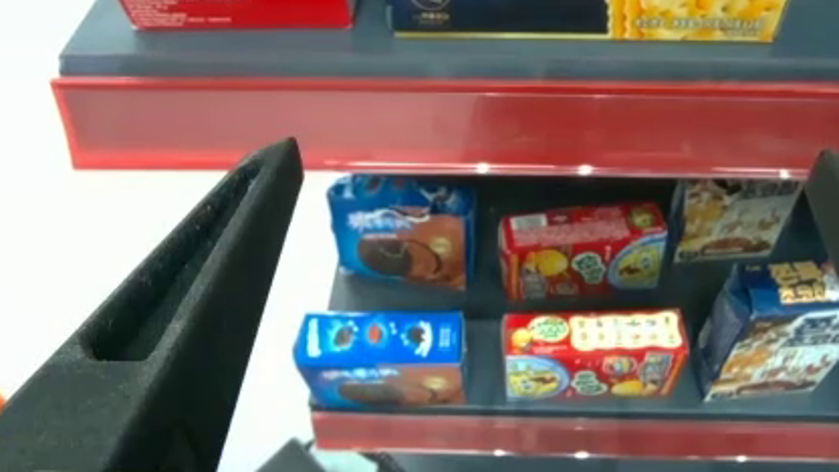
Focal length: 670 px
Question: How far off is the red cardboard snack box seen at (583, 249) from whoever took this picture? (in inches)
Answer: From the viewpoint of this photo, the red cardboard snack box seen at (583, 249) is 21.7 inches away.

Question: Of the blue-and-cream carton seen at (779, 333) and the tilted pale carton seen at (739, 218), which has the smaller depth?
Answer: Of the blue-and-cream carton seen at (779, 333) and the tilted pale carton seen at (739, 218), the one in front from the camera's view is the blue-and-cream carton.

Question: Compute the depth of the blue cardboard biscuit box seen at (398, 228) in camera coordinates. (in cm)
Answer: The camera sees the blue cardboard biscuit box seen at (398, 228) at a depth of 56.4 centimetres.

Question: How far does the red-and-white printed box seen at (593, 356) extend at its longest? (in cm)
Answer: The longest side of the red-and-white printed box seen at (593, 356) is approximately 13.7 centimetres.

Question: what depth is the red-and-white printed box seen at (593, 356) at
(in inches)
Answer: The camera sees the red-and-white printed box seen at (593, 356) at a depth of 19.4 inches.

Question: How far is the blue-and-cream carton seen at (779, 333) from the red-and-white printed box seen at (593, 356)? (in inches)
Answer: Taking depth into account, the blue-and-cream carton seen at (779, 333) and the red-and-white printed box seen at (593, 356) are 5.1 inches apart.

